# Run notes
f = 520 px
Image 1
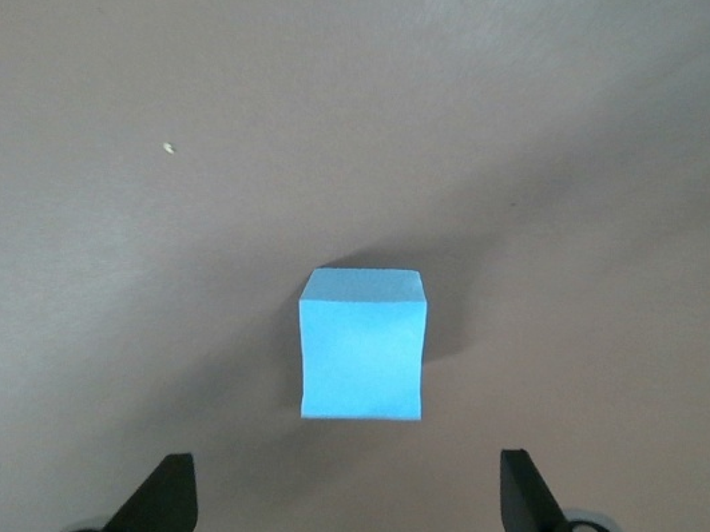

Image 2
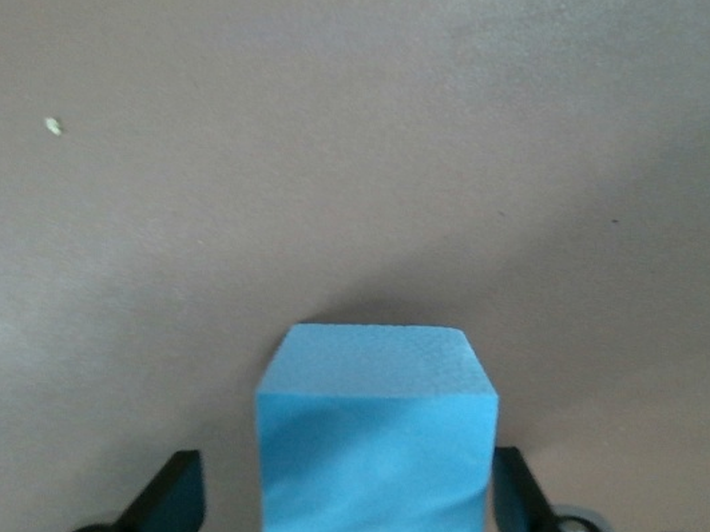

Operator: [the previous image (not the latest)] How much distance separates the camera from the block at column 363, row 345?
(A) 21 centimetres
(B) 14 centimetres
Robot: (A)
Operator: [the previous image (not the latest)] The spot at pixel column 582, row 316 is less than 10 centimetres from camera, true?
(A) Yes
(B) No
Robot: (B)
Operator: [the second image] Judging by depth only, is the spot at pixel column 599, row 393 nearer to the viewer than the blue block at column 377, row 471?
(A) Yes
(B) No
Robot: (B)
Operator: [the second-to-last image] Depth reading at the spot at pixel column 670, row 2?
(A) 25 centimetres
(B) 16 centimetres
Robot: (A)
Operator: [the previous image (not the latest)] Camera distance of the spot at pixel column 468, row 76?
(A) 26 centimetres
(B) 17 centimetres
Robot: (A)
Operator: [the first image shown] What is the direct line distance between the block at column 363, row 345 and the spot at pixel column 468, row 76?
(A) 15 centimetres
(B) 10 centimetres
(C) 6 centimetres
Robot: (A)
